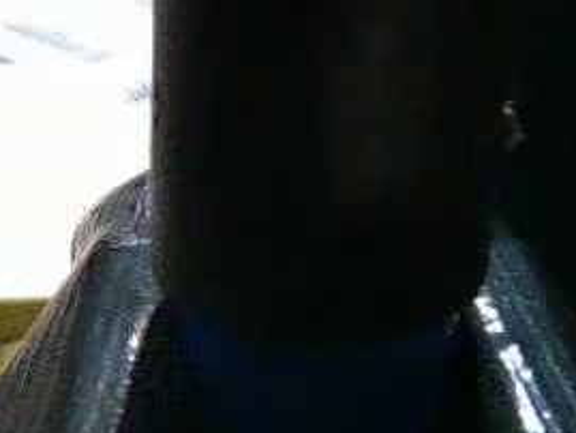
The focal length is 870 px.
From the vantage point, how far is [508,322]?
0.065 m

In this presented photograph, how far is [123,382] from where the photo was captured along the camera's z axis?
0.058 metres

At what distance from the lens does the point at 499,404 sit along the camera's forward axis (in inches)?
2.44

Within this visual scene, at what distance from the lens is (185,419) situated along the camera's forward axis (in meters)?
0.062

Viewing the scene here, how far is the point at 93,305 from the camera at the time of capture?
63mm

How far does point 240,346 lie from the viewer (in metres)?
0.060

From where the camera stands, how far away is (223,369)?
0.061m

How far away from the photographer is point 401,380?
6.2cm

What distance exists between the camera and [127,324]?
0.201 ft
